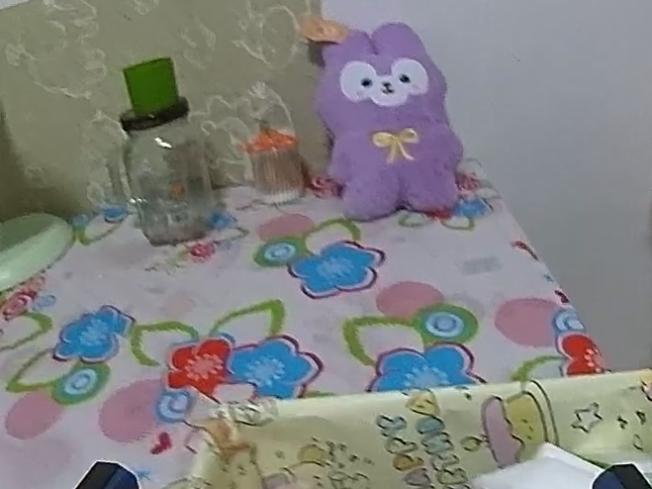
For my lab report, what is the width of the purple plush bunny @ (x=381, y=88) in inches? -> 4.8 inches
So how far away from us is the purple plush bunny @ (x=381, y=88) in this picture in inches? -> 23.6 inches
